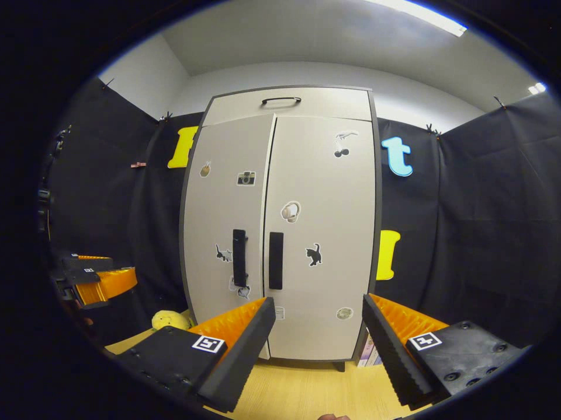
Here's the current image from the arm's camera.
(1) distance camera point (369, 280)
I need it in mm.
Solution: 381 millimeters
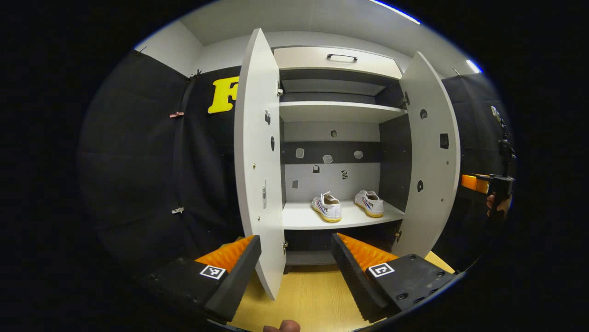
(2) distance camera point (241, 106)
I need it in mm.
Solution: 179 millimeters
